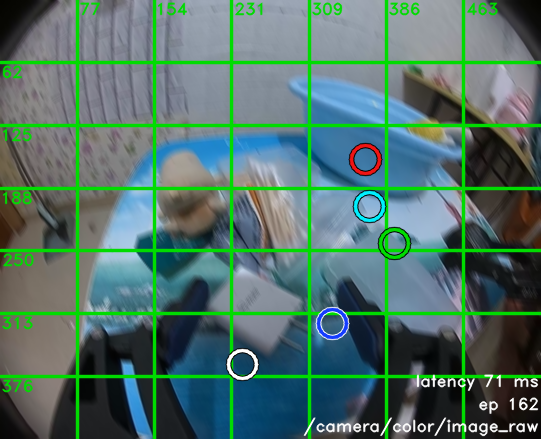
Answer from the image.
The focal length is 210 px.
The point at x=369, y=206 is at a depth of 0.212 metres.
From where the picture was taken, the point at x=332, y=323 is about 0.127 metres away.
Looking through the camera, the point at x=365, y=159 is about 0.192 metres away.
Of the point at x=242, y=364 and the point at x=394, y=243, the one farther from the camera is the point at x=394, y=243.
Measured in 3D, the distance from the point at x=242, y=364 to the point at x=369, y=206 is 0.197 metres.
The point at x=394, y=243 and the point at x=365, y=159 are 0.098 metres apart.
